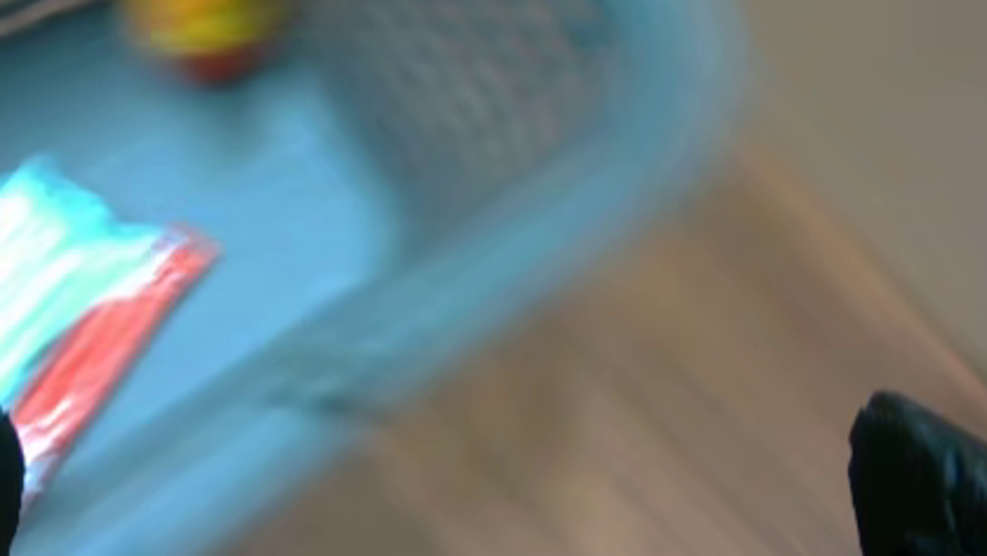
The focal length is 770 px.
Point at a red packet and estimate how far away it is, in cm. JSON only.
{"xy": [100, 349], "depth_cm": 38.8}
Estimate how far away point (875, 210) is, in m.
0.567
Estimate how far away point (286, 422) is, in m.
0.179
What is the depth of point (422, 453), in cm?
45.0
